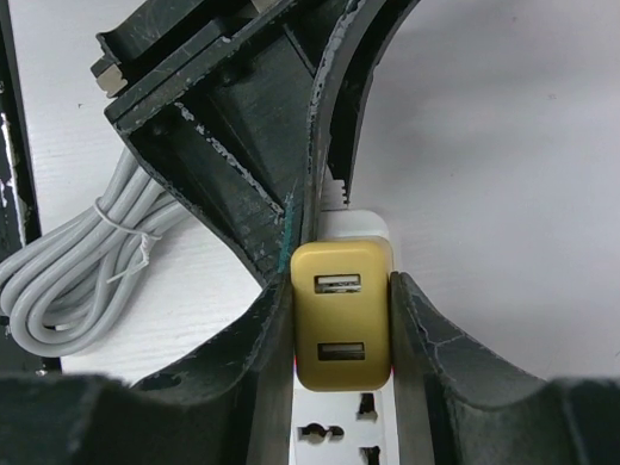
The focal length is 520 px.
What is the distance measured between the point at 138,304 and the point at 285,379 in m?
0.202

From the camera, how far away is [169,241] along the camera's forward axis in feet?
0.933

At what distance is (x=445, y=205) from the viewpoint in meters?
0.259

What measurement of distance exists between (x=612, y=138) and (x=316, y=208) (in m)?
0.172

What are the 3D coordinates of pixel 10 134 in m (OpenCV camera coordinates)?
(-0.166, -0.055, 0.297)

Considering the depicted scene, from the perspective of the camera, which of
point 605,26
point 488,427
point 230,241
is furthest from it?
point 605,26

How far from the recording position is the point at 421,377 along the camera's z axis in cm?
7.7

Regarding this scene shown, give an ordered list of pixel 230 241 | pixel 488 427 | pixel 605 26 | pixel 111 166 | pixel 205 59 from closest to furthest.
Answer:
pixel 488 427 < pixel 205 59 < pixel 230 241 < pixel 605 26 < pixel 111 166

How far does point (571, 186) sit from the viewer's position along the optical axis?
248 mm

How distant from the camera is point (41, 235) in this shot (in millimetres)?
298

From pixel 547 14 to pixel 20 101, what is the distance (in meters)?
0.286

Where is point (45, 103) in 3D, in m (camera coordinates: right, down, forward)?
(-0.145, -0.071, 0.293)

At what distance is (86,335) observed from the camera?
0.291m

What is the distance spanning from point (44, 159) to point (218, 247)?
0.110m

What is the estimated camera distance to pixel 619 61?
241 millimetres

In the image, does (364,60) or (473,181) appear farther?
(473,181)

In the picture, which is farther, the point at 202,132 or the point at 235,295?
the point at 235,295

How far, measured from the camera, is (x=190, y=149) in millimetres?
165

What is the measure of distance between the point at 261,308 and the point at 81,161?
0.720 feet

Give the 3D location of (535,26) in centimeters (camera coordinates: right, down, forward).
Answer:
(11.3, -10.3, 24.7)

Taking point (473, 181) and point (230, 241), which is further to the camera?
point (473, 181)

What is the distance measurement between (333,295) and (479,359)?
0.054 m

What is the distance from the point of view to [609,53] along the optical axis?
0.792 feet
